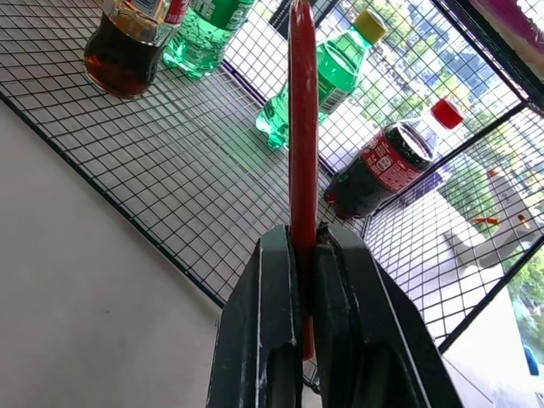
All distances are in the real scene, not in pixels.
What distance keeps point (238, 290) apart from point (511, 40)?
0.177 meters

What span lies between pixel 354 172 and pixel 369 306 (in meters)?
0.303

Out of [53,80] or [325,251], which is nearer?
[325,251]

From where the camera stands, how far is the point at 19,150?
19.6 cm

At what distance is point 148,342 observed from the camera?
7.06 inches

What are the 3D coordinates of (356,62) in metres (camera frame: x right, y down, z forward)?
(0.081, -0.132, 0.309)

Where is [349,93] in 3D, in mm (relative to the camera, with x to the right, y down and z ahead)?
(78, -108, 325)

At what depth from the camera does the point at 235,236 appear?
265 millimetres

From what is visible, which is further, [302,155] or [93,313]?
[93,313]

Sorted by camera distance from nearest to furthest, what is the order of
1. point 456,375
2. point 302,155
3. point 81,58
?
point 302,155 < point 81,58 < point 456,375

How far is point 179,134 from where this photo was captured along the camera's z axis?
295 mm

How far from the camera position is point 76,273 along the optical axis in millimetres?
178

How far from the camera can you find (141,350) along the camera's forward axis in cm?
17.5

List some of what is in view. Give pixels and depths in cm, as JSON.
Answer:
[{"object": "red bottle opener", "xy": [301, 144], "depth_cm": 7.6}]

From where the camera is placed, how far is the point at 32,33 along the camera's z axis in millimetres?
254

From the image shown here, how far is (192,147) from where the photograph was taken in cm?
29.5

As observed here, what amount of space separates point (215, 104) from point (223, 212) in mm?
143

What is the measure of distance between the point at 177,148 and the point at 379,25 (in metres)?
0.206
